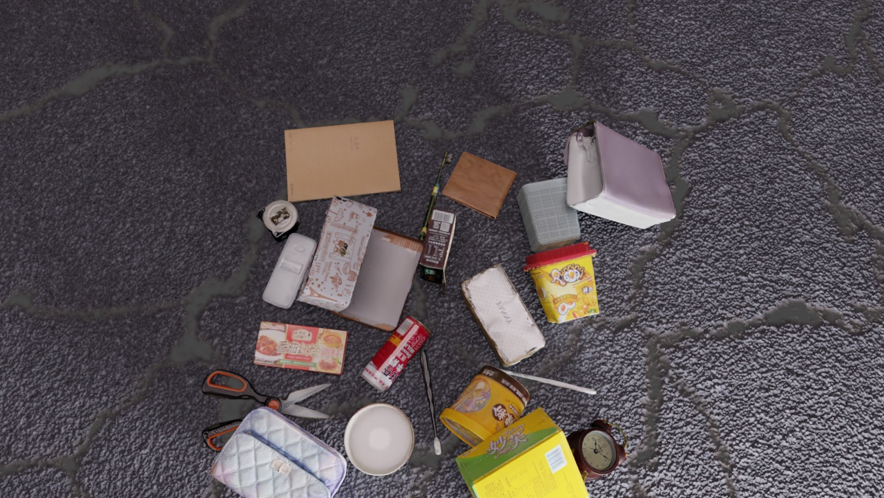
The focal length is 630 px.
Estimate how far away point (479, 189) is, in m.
1.184
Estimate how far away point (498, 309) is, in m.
1.078
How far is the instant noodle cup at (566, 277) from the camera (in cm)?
110.5
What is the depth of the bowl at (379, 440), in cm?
104.6
